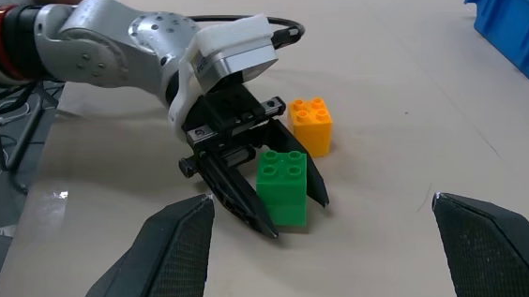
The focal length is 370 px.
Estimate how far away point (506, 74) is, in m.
0.39
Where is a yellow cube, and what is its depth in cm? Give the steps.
Position in the image: (312, 126)
Opposite edges: (289, 127), (332, 127)
Apparent size = 332 - 289 = 43 px
Real size ≈ 3.0 cm
Depth = focal length × real size / apparent size = 370 × 3.0 / 43 = 25.8 cm
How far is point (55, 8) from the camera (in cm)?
23.6
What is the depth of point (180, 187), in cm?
25.2
